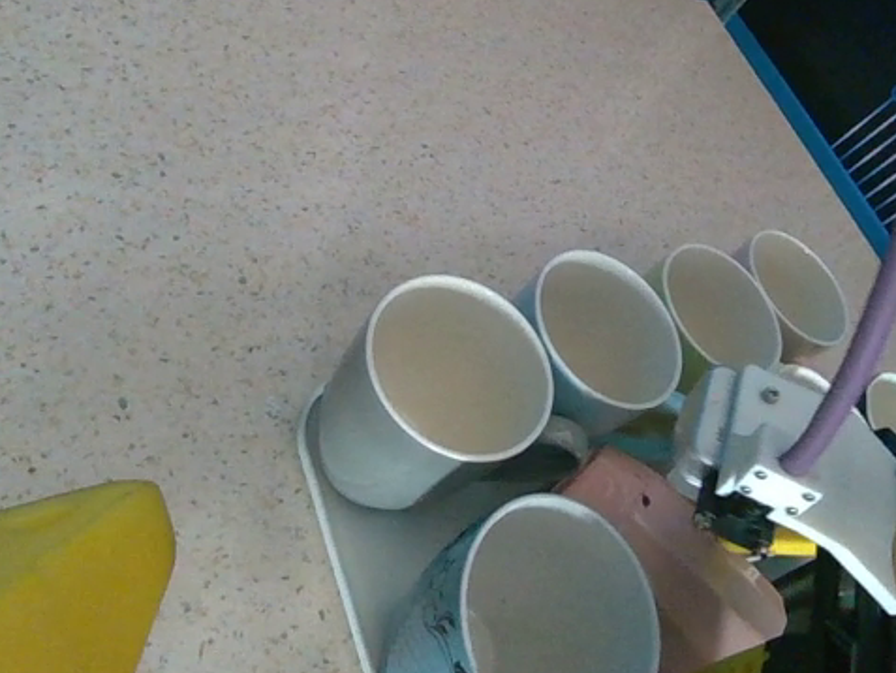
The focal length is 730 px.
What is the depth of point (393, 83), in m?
0.521
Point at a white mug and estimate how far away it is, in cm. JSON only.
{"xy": [438, 393], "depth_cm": 32.2}
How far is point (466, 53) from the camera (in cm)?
58.6
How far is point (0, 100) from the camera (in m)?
0.362
